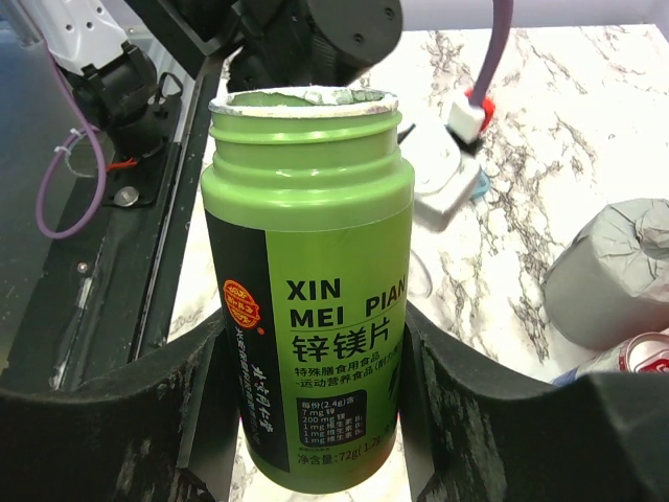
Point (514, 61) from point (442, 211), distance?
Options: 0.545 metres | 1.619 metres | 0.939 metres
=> 0.545 metres
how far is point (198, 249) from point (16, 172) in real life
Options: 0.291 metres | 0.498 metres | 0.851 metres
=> 0.291 metres
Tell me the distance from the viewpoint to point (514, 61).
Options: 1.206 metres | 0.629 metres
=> 0.629 metres
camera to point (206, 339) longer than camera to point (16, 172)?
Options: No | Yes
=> No
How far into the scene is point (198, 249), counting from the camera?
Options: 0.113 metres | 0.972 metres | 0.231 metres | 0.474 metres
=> 0.474 metres
